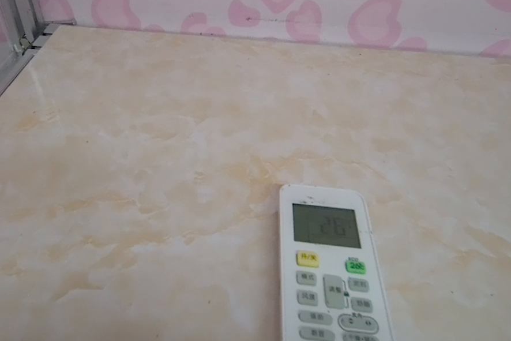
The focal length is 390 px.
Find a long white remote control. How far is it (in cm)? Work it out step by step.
Pixel: (338, 340)
Edges: (281, 316), (388, 314)
Apparent size = √((388 - 281)² + (316 - 314)²) = 107 px
Physical size ≈ 5.4 cm
Distance from the camera = focal length × physical size / apparent size = 390 × 5.4 / 107 = 19.7 cm
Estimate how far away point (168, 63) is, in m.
0.38
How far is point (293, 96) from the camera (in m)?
0.35
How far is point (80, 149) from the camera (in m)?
0.30
